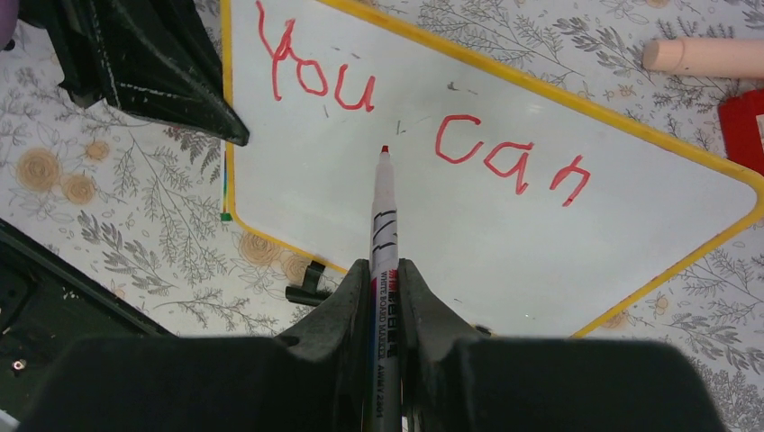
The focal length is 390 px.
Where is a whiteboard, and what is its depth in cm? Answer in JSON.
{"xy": [532, 254], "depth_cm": 26.4}
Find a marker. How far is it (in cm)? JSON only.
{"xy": [383, 400], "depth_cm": 9.7}
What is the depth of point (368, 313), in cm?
11.6
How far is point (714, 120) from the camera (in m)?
0.367
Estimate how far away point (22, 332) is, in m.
0.351
